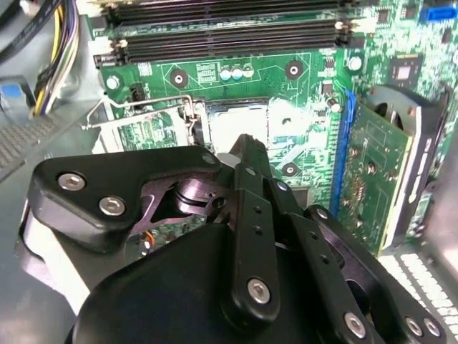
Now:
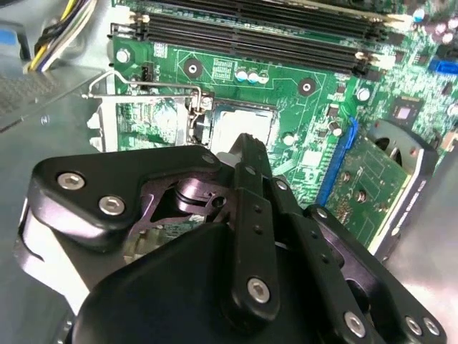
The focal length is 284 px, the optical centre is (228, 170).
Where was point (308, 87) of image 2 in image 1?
[295, 70]
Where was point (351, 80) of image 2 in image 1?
[337, 52]
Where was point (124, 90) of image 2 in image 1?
[122, 114]
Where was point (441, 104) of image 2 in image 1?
[444, 54]
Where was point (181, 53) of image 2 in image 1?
[164, 67]
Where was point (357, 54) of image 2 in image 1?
[337, 25]
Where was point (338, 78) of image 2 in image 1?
[324, 53]
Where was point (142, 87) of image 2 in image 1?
[135, 107]
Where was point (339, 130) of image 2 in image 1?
[337, 106]
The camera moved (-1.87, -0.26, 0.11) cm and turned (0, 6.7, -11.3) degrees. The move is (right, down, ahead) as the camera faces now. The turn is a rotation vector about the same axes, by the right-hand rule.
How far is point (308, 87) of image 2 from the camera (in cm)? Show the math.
In image 1: (295, 70)
Lens distortion: small
Corrected for the turn = (295, 70) rotated by (0, -6.7, 11.3) degrees = (279, 84)
Disparity in x = 279 - 308 = -29 px
Pixels from centre = 279 - 228 = 51 px
Depth = (focal length * move right - pixels from centre * move ahead) / disparity = (284 * (-1.87) - 51 * 0.11) / (-29) = (-531.08 - 5.61) / (-29) = -536.69 / (-29) = 18.5 cm
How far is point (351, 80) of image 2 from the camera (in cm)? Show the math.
In image 1: (337, 52)
Lens distortion: small
Corrected for the turn = (337, 52) rotated by (0, -6.7, 11.3) degrees = (320, 76)
Disparity in x = 320 - 351 = -31 px
Pixels from centre = 320 - 228 = 92 px
Depth = (focal length * move right - pixels from centre * move ahead) / disparity = (284 * (-1.87) - 92 * 0.11) / (-31) = (-531.08 - 10.12) / (-31) = -541.2 / (-31) = 17.5 cm
